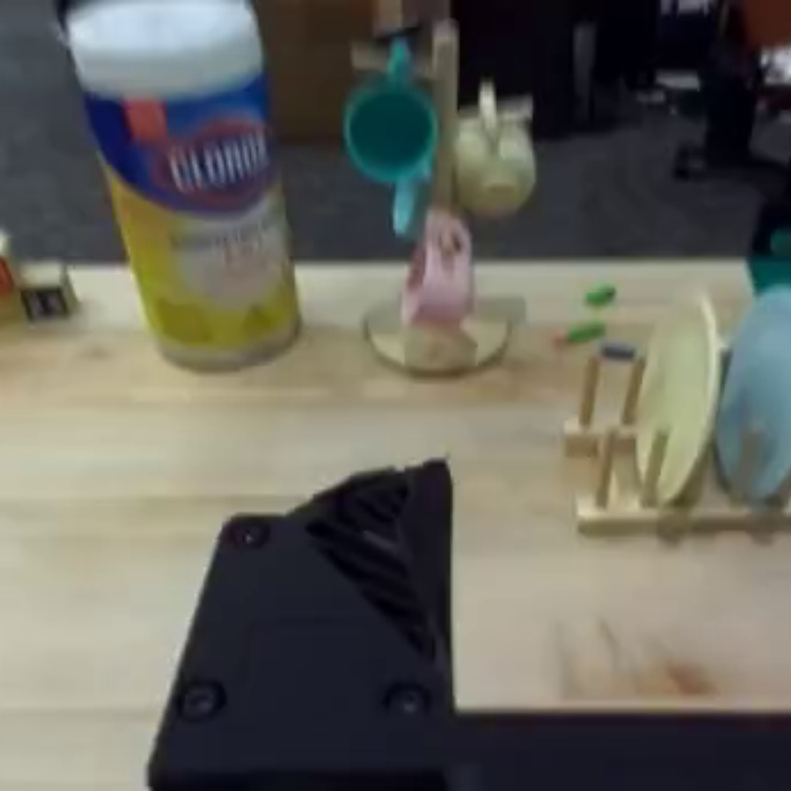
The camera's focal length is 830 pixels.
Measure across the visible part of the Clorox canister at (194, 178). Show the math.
True size: about 10.0 cm
Opposite edges: (110, 193), (273, 166)
Size in the image = sqrt((273 - 110)^2 + (193 - 166)^2) = 165 px
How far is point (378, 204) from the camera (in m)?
2.762
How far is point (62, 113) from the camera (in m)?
3.447
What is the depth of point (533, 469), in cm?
51.2
